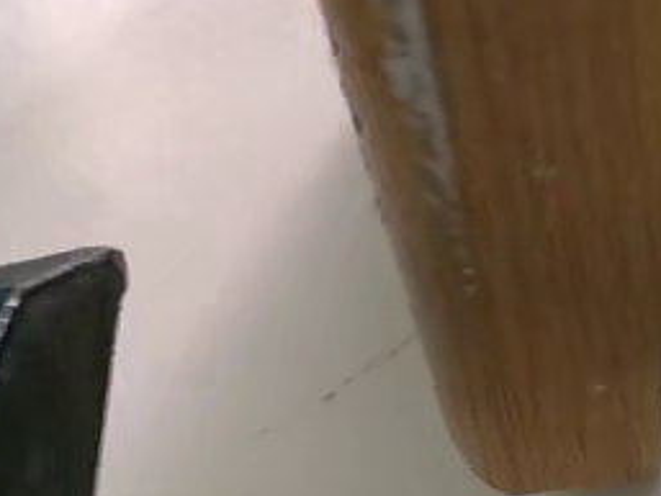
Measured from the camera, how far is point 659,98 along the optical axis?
75 millimetres

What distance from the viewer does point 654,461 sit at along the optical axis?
0.12m

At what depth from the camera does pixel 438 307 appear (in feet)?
0.33

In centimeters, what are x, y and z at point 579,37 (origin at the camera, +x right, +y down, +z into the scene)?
(1.7, -1.5, 7.0)

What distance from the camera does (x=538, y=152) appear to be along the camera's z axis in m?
0.08

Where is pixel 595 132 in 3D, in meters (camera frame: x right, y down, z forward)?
(0.021, -0.009, 0.078)

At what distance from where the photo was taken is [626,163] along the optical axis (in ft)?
0.27

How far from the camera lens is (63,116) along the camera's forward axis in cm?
28.9

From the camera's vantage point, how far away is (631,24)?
0.07 metres

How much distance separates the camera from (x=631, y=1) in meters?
0.07

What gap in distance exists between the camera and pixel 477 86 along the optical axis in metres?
0.07

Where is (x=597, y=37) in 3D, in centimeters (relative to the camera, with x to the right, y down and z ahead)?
(1.9, -1.5, 7.0)
